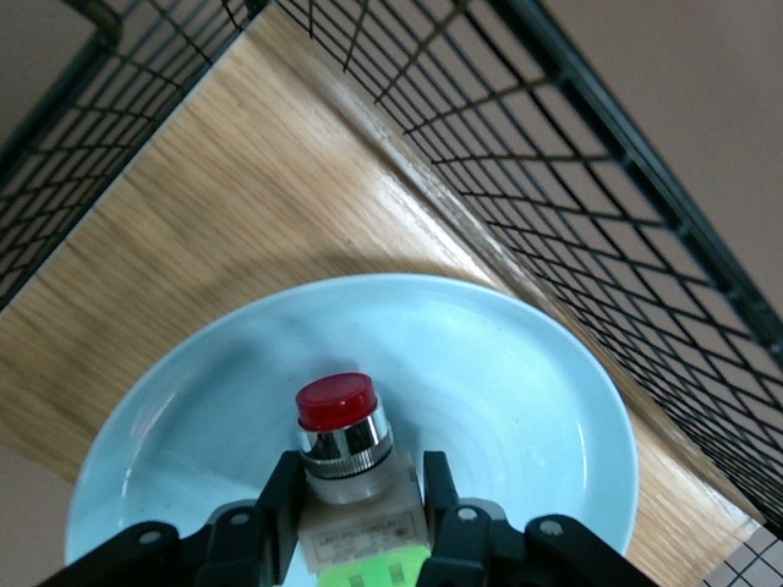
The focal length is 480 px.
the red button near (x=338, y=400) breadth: 2.2cm
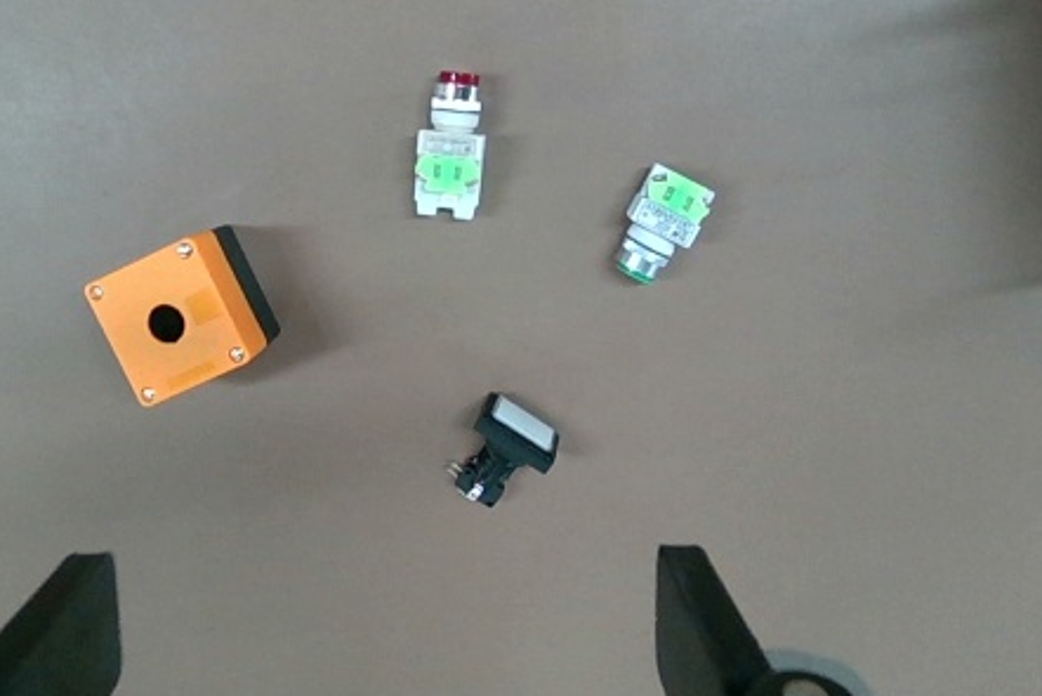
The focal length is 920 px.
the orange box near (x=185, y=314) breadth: 8.8cm
